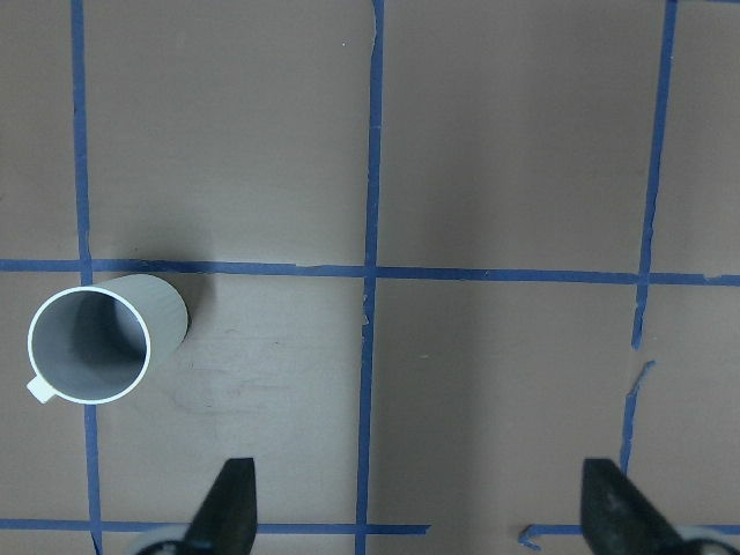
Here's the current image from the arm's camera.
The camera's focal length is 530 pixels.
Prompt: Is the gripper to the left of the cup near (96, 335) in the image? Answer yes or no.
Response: No

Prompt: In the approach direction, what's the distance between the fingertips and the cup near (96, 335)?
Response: Looks like 28.4 cm.

